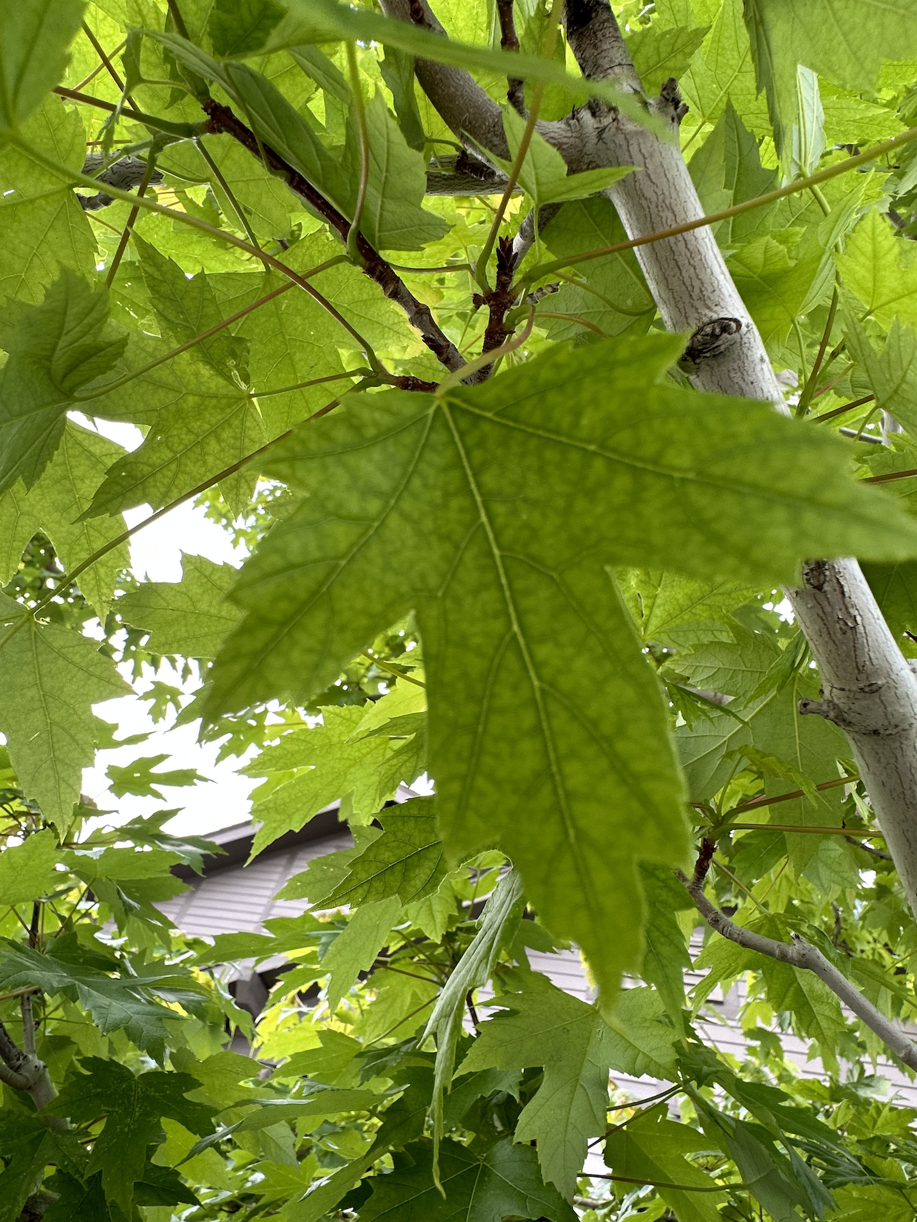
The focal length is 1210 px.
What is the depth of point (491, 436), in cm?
26.7
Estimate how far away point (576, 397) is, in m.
0.26
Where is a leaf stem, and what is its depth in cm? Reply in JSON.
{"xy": [211, 232], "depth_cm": 29.9}
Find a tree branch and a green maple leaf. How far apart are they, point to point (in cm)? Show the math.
Tree branch: at (342, 230), depth ≈ 33.1 cm
Green maple leaf: at (571, 1065), depth ≈ 43.0 cm
Offset in the image plane ≈ 27.5 cm
Depth offset = 43.0 − 33.1 = 9.9 cm
Distance = √(offset in the image plane² + depth offset²) = √(27.5² + 9.9²) = 29.2 cm
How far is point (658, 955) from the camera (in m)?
0.35
